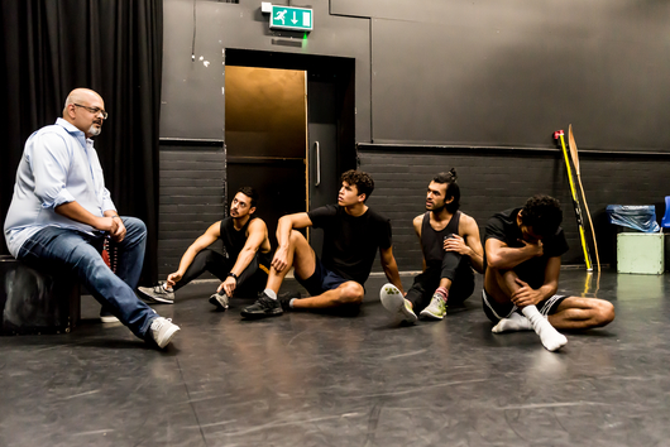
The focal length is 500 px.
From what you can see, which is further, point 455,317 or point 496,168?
point 496,168

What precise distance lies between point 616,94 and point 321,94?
140 inches

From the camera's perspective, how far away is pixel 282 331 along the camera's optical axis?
8.55 ft

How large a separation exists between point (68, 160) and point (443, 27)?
14.3ft

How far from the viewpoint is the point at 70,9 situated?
4.24 m

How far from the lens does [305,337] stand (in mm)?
2465

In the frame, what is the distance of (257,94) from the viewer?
5.65 meters

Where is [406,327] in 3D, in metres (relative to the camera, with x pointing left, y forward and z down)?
(-0.38, 2.72, 0.56)

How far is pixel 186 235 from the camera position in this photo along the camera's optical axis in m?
4.73

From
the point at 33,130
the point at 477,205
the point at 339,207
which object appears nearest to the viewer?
the point at 339,207

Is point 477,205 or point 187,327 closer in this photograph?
point 187,327

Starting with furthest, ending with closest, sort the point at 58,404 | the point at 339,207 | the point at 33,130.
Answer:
the point at 33,130 > the point at 339,207 > the point at 58,404

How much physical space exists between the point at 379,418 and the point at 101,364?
1194 millimetres

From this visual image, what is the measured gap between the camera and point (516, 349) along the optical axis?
225 centimetres

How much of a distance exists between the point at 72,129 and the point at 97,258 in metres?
0.71

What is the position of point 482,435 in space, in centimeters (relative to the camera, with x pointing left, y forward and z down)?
(-38, 132, 55)

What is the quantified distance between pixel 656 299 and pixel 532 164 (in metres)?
2.51

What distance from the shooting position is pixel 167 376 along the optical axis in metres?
1.83

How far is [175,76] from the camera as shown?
471 cm

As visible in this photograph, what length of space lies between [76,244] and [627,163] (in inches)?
241

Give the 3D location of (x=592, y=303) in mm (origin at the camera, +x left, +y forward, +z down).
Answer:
(-1257, 2512, 392)

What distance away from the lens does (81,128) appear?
8.53 feet

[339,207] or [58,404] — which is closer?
[58,404]
